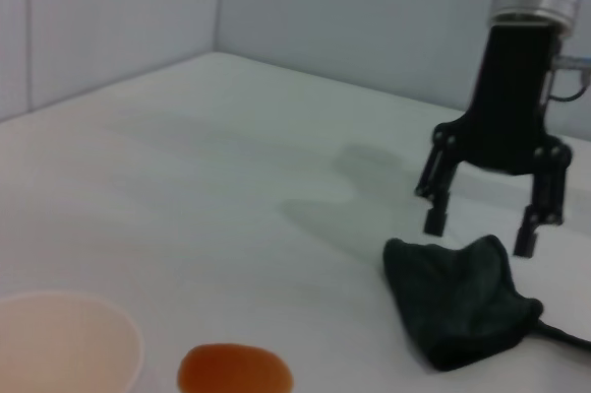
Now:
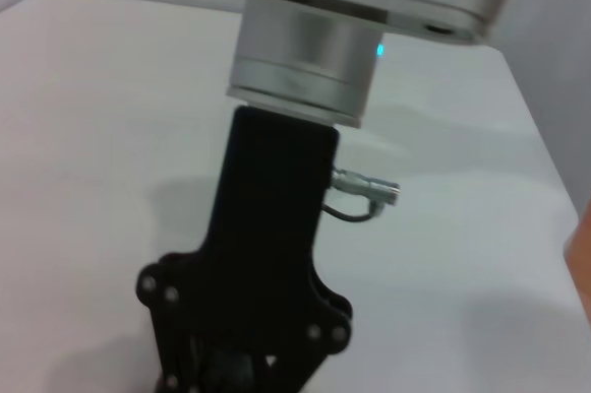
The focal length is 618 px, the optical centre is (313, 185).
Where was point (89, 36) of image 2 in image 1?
[243, 89]
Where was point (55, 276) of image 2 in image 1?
[194, 258]
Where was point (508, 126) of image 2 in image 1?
out of view
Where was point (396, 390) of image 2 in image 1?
out of view
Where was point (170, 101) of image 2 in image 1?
[303, 147]
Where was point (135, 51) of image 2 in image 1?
[280, 106]
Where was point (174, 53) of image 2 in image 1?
[312, 112]
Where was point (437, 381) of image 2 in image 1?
out of view
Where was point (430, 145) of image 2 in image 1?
hidden
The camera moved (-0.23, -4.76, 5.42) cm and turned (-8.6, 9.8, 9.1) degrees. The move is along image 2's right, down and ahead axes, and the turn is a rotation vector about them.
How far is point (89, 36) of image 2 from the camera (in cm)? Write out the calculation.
Match in image 1: (243, 89)
Lens distortion: small
Corrected for the turn = (243, 89) rotated by (8.6, -9.8, -9.1) degrees = (105, 8)
Parallax in y = 8 - 36 = -28 px
Pixels from centre = 8 - 185 = -177 px
Depth = (focal length * move down - pixels from centre * move ahead) / parallax = (618 * (-4.76) - (-177) * 5.42) / (-28) = (-2941.68 - (-959.34)) / (-28) = -1982.34 / (-28) = 70.8 cm
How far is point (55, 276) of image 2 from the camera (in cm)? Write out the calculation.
Match in image 1: (194, 258)
Lens distortion: small
Corrected for the turn = (194, 258) rotated by (8.6, -9.8, -9.1) degrees = (88, 194)
Parallax in y = 194 - 276 = -82 px
Pixels from centre = 194 - 185 = 9 px
Depth = (focal length * move down - pixels from centre * move ahead) / parallax = (618 * (-4.76) - 9 * 5.42) / (-82) = (-2941.68 - 48.78) / (-82) = -2990.46 / (-82) = 36.5 cm
